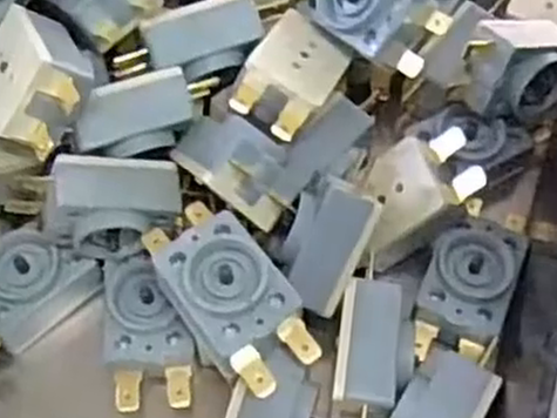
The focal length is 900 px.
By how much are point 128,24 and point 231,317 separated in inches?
3.89

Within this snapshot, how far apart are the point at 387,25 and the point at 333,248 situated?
0.072 meters

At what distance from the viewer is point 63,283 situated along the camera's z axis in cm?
27.6

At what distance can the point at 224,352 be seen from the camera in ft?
0.785

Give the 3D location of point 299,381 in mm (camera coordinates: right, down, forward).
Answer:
(6, 47, 250)

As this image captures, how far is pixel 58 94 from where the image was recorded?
23.9cm

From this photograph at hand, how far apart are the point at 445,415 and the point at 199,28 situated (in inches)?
5.28

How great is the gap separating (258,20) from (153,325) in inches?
3.89

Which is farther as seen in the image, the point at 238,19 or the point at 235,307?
the point at 238,19

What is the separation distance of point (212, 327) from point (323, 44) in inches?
3.96

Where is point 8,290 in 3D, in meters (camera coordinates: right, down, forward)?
(-0.081, 0.024, 0.273)

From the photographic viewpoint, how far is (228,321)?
239 millimetres

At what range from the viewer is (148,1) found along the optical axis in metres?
0.271

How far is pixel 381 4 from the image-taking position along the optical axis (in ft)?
0.904

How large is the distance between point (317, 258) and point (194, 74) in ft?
0.225

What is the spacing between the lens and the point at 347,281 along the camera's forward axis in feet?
0.869

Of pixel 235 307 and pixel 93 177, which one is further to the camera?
pixel 93 177

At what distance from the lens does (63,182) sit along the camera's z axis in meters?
0.259

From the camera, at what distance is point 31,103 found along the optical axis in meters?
0.242

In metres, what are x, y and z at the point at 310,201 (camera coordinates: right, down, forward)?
(0.009, -0.002, 0.262)

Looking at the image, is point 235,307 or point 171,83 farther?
point 171,83
